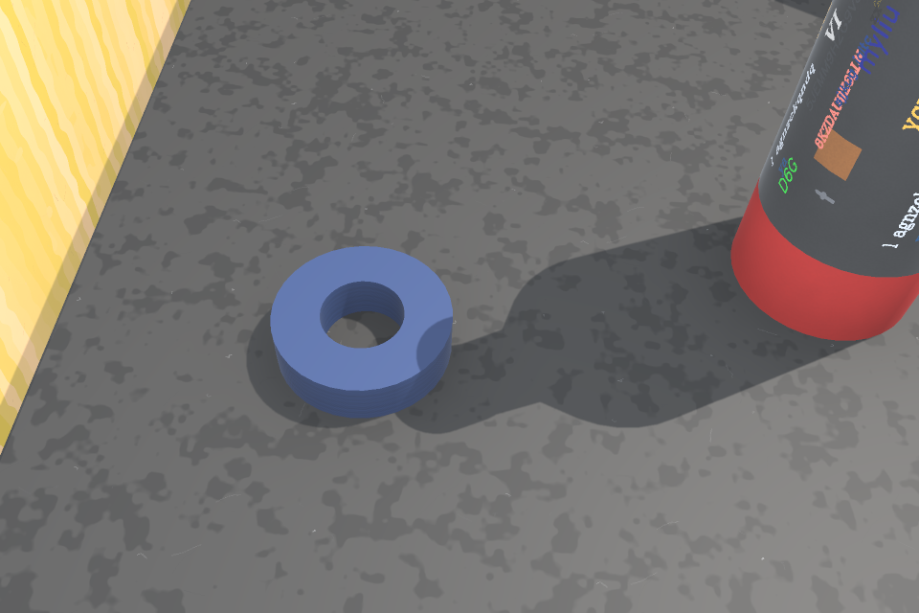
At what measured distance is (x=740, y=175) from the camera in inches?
16.31

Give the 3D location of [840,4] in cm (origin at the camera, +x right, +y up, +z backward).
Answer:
(12.2, 9.7, -28.1)

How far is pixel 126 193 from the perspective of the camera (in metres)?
0.393

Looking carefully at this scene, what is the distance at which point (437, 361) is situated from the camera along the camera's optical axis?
1.067 ft

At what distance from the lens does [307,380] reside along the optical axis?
1.034 ft

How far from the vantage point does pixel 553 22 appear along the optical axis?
48.5 centimetres

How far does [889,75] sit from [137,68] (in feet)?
2.234

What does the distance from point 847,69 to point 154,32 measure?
70.2cm

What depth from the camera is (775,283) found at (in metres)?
0.350

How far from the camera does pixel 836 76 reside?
0.286m

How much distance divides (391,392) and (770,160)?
171 millimetres

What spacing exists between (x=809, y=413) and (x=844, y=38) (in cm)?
13.8

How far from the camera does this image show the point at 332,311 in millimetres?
347

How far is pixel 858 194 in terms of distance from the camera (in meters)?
0.301

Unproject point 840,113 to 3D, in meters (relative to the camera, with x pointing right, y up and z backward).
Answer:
(0.125, 0.064, -0.290)

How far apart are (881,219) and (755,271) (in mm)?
62

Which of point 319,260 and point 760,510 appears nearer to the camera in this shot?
point 760,510

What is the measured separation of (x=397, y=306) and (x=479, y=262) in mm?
49

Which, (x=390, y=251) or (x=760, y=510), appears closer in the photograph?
(x=760, y=510)

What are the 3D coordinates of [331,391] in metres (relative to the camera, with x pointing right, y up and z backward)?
(-0.046, -0.030, -0.313)
